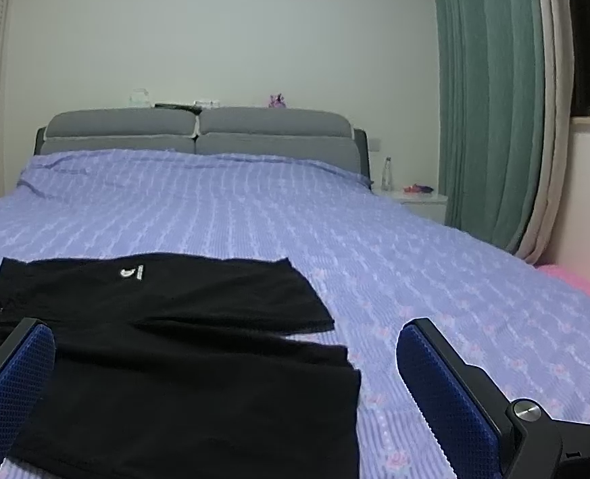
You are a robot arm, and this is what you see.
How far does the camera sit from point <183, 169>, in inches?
Point <183, 169> sits about 71.0 inches away.
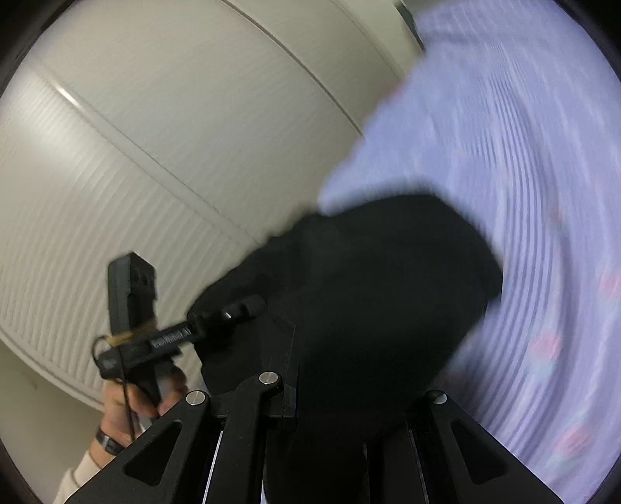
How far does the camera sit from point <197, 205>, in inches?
Point <197, 205> sits about 31.3 inches away.
